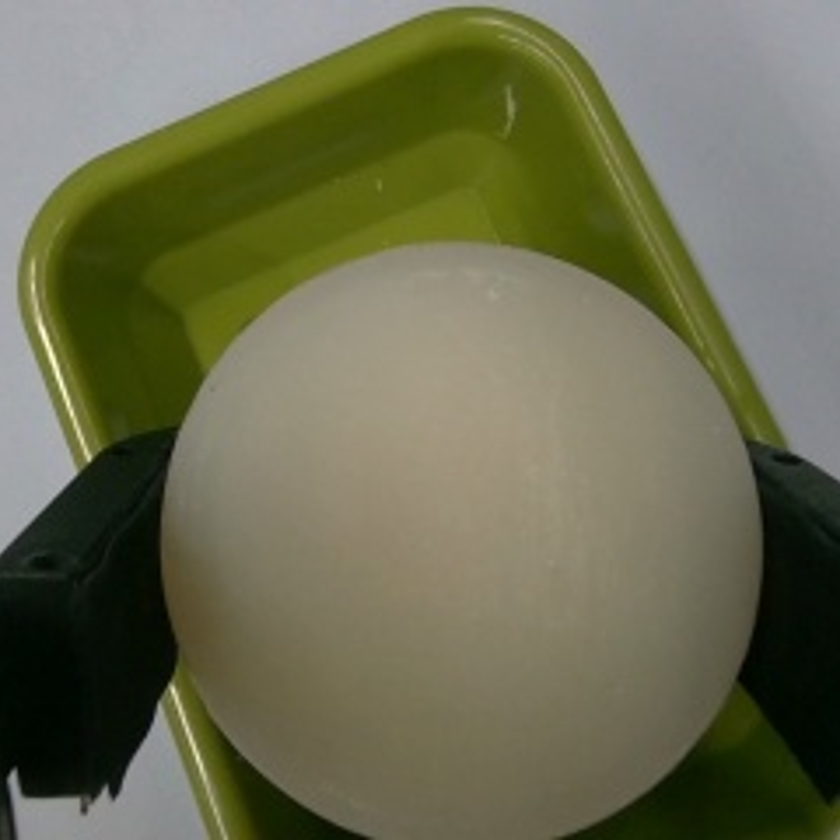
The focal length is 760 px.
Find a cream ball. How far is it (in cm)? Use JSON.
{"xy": [463, 505], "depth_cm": 6.5}
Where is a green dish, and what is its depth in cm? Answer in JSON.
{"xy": [442, 134], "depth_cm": 12.8}
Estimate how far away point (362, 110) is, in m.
0.118
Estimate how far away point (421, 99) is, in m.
0.120
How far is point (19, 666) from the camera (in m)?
0.064
